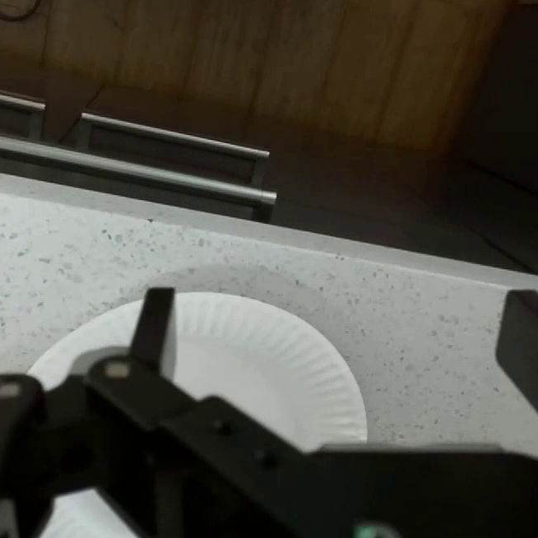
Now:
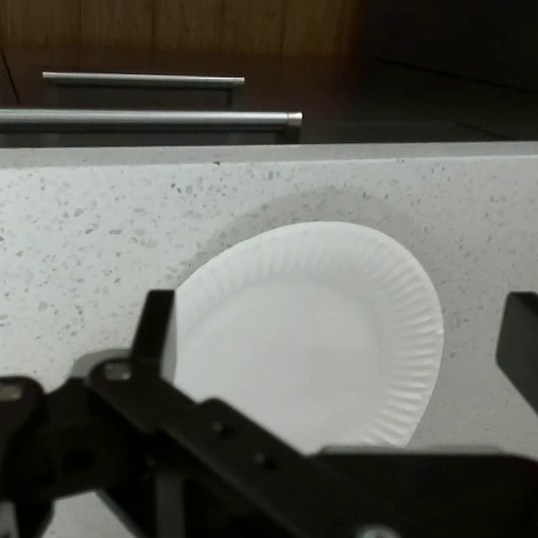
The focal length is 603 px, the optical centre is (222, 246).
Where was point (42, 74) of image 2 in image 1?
[82, 114]
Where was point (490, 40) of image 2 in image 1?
out of view
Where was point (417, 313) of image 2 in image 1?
[339, 414]
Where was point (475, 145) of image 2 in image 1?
[439, 261]
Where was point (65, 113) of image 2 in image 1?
[50, 149]
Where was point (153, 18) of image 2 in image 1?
[255, 84]
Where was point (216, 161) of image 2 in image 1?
[151, 218]
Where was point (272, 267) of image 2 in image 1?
[187, 328]
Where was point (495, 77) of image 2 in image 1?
out of view
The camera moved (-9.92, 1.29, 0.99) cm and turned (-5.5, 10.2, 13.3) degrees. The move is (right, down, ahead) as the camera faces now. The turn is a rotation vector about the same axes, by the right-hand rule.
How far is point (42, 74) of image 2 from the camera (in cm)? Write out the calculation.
Same point in image 1: (82, 114)
Lens distortion: small
Without the rotation = (82, 114) rotated by (5.5, -10.2, -13.3) degrees = (-79, 94)
Shift in x = -79 − 42 = -121 px
Pixels from centre = -79 − 222 = -301 px
Depth = (focal length × move right − pixels from centre × move ahead) ÷ shift = (603 × (-9.92) − (-301) × 0.99) ÷ (-121) = (-5981.76 − (-297.99)) ÷ (-121) = -5683.77 ÷ (-121) = 47.0 cm
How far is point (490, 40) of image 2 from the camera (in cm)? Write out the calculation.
Same point in image 1: out of view, so can't triangulate
Depth by eye ≈ 87.2 cm
